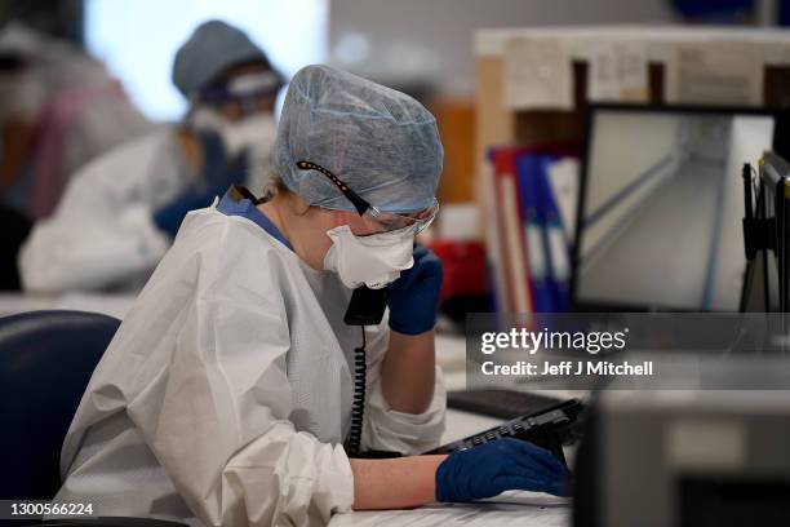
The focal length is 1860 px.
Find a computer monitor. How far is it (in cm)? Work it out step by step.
Location: (664, 206)
Opposite edges: (622, 309), (705, 107)
Size in the image = √((705 - 622)² + (309 - 107)²) = 218 px
Actual size ≈ 38.3 cm
Depth = focal length · actual size / size in the image = 1860 · 38.3 / 218 = 326.8 cm
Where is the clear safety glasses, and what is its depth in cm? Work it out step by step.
Location: (373, 212)
Opposite edges: (297, 165), (424, 229)
Size in the image = √((424 - 297)² + (229 - 165)²) = 142 px
Actual size ≈ 19.1 cm
Depth = focal length · actual size / size in the image = 1860 · 19.1 / 142 = 250.2 cm
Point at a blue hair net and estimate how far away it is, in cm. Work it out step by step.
Location: (356, 142)
Opposite edges: (283, 110), (438, 177)
Size in the image = √((438 - 283)² + (177 - 110)²) = 169 px
Actual size ≈ 22.5 cm
Depth = focal length · actual size / size in the image = 1860 · 22.5 / 169 = 247.6 cm
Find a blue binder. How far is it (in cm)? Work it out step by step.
Location: (535, 230)
Opposite edges: (526, 154), (544, 311)
Size in the image = √((544 - 526)² + (311 - 154)²) = 158 px
Actual size ≈ 29.8 cm
Depth = focal length · actual size / size in the image = 1860 · 29.8 / 158 = 350.8 cm
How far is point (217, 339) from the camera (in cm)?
232.7
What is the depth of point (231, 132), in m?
4.04
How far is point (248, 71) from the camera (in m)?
3.97
